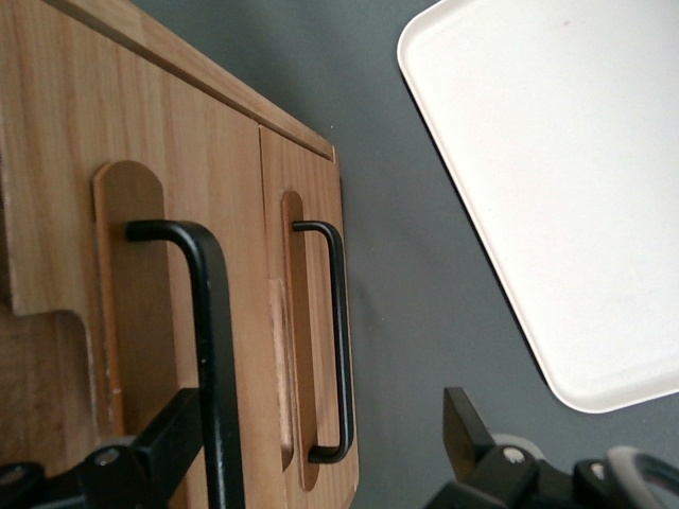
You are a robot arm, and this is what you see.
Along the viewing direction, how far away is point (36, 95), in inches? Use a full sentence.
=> Point (36, 95) sits 4.4 inches from the camera.
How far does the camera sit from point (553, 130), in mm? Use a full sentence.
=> Point (553, 130) appears at a camera distance of 348 millimetres.
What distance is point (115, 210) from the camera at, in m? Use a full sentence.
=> The distance from the camera to point (115, 210) is 0.132 metres.
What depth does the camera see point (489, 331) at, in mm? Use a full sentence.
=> The z-distance from the camera to point (489, 331) is 375 millimetres.
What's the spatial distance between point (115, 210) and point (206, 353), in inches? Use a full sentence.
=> The 3D distance between point (115, 210) and point (206, 353) comes to 2.2 inches.
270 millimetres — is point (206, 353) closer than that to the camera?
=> Yes.
